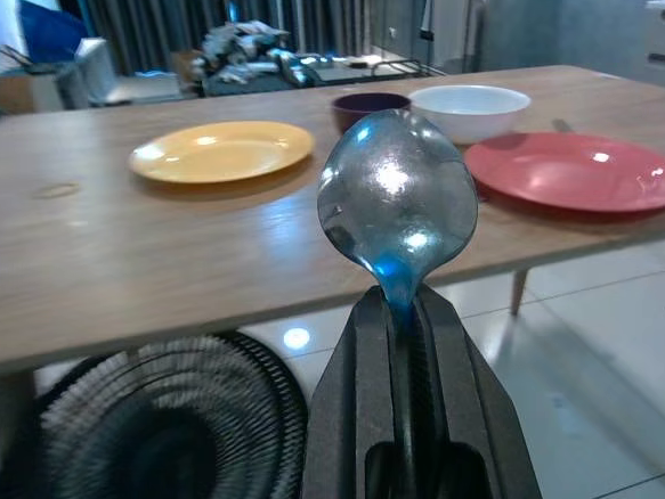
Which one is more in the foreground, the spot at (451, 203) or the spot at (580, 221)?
the spot at (451, 203)
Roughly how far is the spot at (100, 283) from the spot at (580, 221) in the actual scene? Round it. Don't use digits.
thirty-nine centimetres
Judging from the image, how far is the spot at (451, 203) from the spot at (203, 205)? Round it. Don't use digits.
thirty-seven centimetres
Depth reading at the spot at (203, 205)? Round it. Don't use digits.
forty-five centimetres
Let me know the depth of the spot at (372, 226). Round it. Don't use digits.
twelve centimetres
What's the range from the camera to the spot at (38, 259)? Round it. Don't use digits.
thirty-eight centimetres
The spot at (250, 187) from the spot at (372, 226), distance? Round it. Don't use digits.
thirty-eight centimetres
